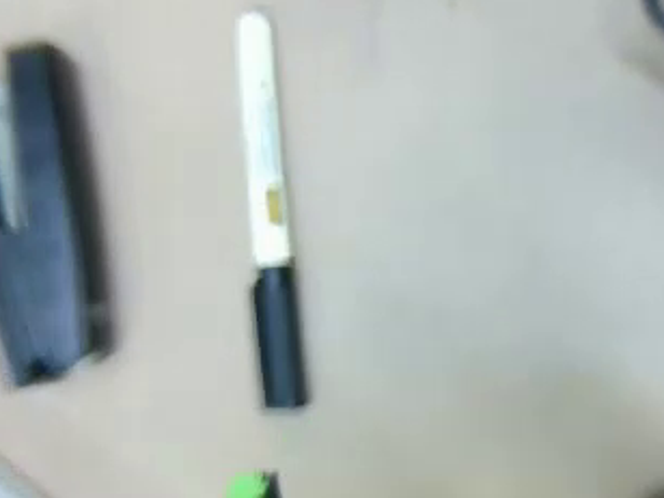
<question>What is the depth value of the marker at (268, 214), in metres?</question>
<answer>0.267 m.</answer>
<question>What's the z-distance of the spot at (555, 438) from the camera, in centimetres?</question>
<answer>24.9 cm.</answer>
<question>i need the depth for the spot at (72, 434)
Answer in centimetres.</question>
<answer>27.9 cm.</answer>
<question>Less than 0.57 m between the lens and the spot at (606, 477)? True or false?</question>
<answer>True.</answer>
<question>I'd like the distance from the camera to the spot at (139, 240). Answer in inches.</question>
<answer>10.9 in.</answer>
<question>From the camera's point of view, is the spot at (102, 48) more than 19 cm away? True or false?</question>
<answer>True.</answer>
